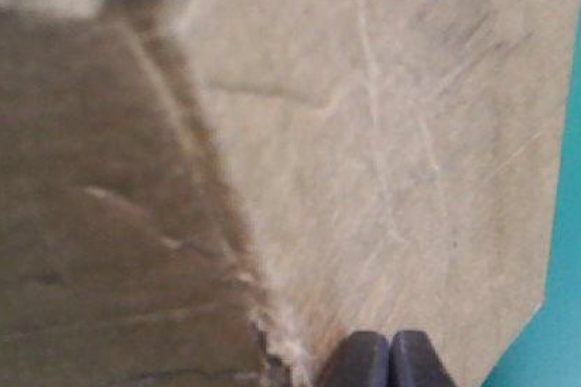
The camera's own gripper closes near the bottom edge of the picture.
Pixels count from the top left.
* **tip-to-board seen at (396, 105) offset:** Right by 0.1 cm; up by 4.6 cm; forward by 1.3 cm
